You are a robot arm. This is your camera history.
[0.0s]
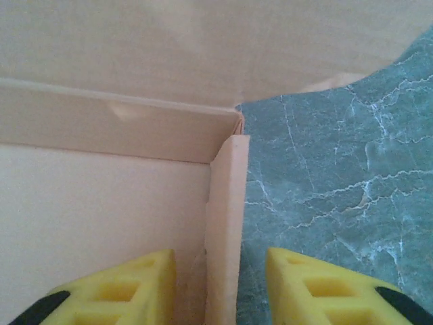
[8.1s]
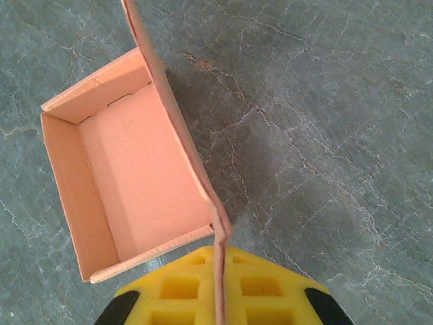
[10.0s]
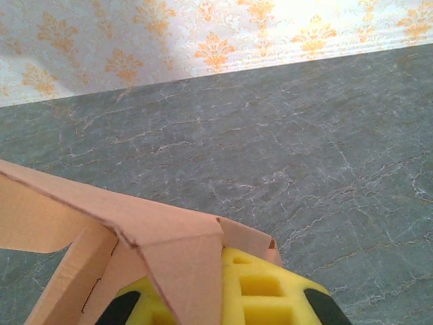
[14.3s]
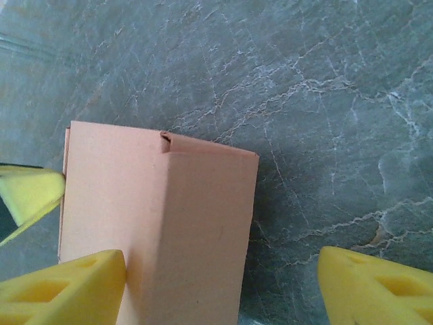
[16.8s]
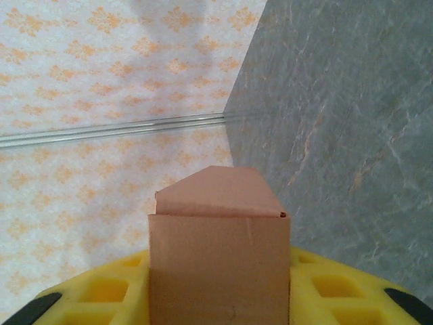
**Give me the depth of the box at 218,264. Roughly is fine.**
71 mm

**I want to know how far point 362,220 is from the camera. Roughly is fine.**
306 mm

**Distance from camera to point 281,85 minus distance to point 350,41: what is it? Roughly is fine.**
173 mm

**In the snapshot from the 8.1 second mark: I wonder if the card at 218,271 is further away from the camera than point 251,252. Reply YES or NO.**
NO

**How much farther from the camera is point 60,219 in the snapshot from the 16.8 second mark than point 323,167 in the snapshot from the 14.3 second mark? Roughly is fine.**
653 mm

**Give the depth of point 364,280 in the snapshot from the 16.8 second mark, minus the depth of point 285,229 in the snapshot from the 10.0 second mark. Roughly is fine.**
-160 mm

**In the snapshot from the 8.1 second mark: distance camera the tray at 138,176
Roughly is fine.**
235 mm

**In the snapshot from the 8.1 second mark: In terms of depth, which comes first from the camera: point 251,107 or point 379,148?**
point 379,148

